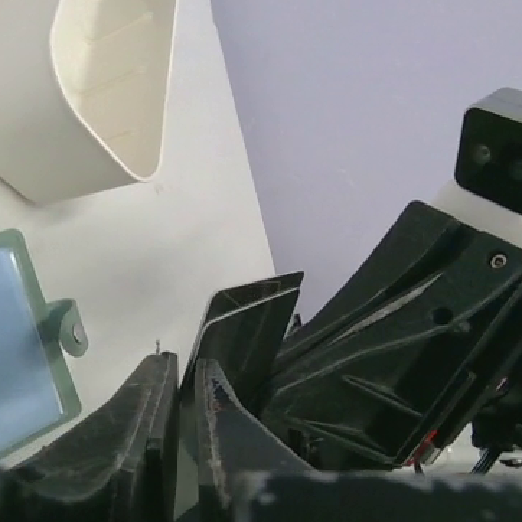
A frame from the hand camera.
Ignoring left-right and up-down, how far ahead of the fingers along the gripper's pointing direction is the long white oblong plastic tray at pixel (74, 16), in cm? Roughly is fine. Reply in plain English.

Counting only the direction the gripper points, the long white oblong plastic tray is ahead of the jaw tips by 34 cm.

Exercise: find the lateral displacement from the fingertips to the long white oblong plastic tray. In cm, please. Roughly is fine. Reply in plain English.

The horizontal offset in the image from the tool tip to the long white oblong plastic tray is 10 cm to the left.

